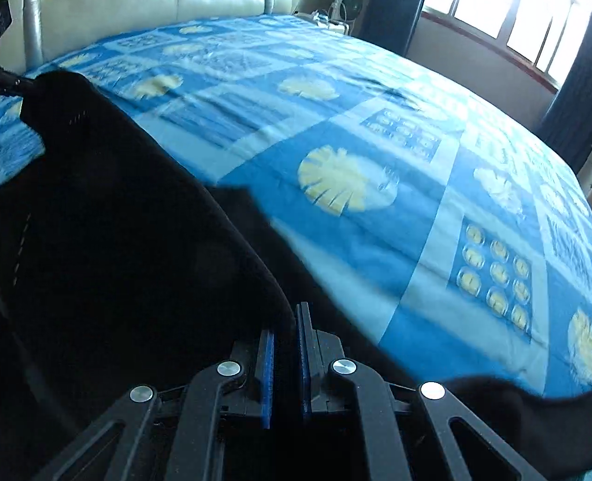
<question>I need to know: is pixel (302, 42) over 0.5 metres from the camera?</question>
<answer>Yes</answer>
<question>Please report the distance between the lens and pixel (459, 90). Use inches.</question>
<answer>40.0 inches</answer>
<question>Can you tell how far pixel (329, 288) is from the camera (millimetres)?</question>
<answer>249 millimetres</answer>
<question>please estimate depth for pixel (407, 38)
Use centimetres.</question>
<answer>206.5 centimetres</answer>
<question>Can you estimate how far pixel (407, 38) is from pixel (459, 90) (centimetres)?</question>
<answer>165.0 centimetres</answer>
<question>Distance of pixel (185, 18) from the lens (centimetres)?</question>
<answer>89.7 centimetres</answer>
